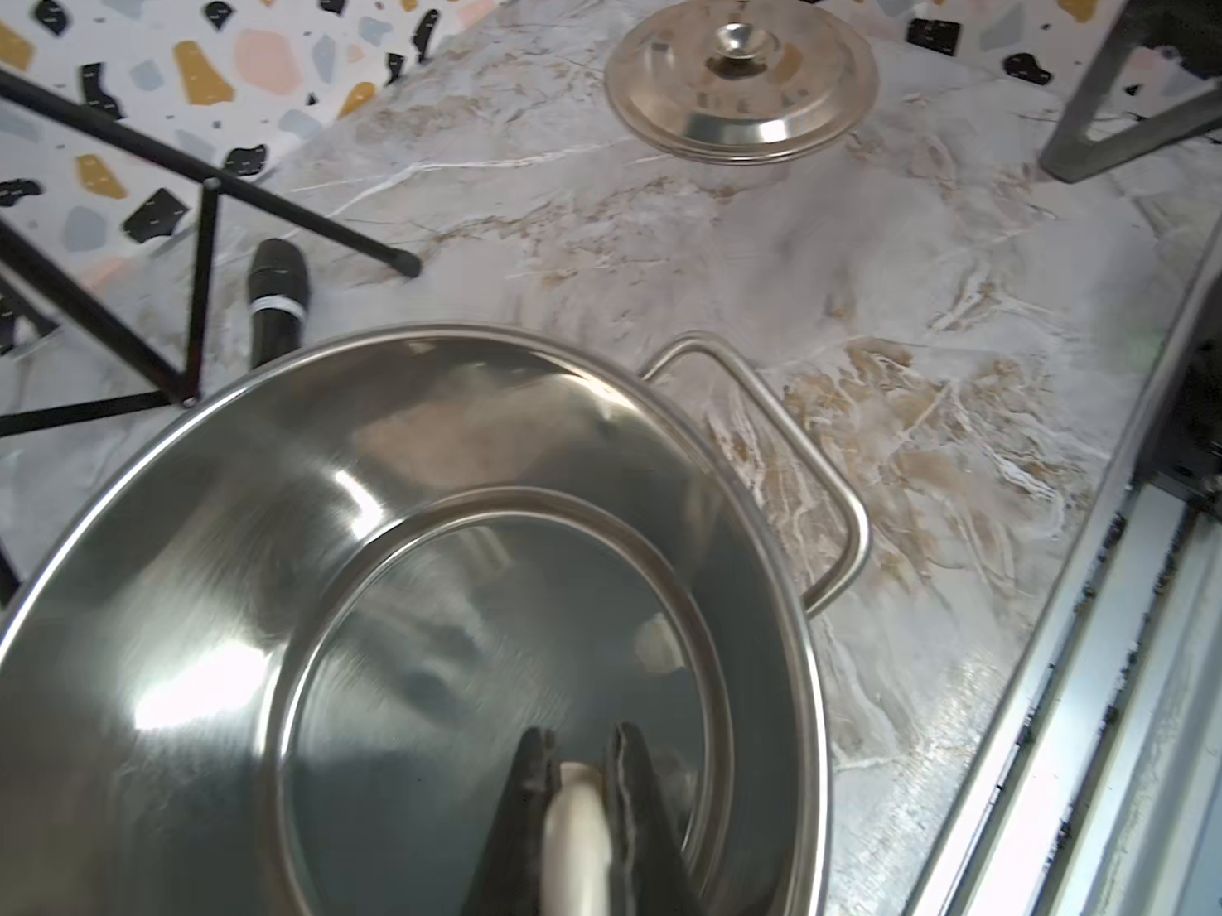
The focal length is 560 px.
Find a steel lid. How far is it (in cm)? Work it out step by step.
Position in the image: (741, 79)
Opposite edges: (606, 78), (876, 78)
Span in pixels = 876 - 606 = 270 px
Real span ~ 26.6 cm
Distance = focal length * real span / span in pixels = 560 * 26.6 / 270 = 55.2 cm
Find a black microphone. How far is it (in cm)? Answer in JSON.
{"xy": [277, 280], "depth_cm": 42.8}
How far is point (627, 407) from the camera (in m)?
0.207
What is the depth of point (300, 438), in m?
0.247
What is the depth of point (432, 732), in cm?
31.1
